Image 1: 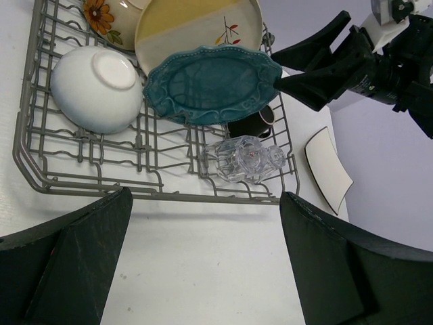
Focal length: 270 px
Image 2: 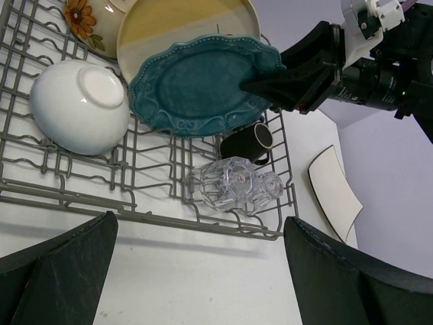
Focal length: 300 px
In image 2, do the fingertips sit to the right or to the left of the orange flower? right
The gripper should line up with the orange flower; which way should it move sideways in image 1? left
